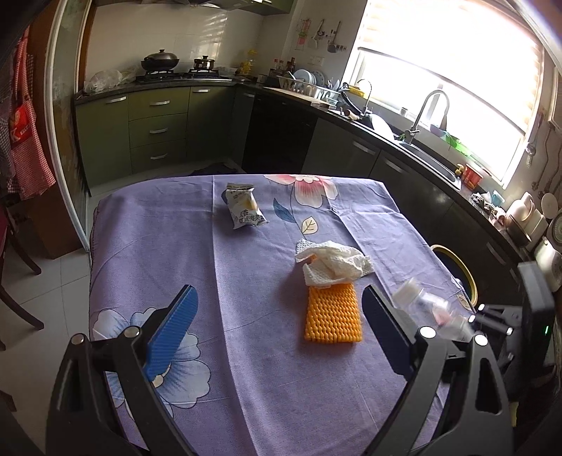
(1) Which is the far one, pixel 427,296 or pixel 168,68?
Solution: pixel 168,68
(2) is pixel 265,260 nearer to camera compared to pixel 124,114
(Y/N)
Solution: Y
(3) How far away from the viewer does pixel 223,185 sit? Report lengths in m.
Solution: 0.37 metres
(4) Depth reading at pixel 437,294? Report lengths in m.
Solution: 0.32 metres
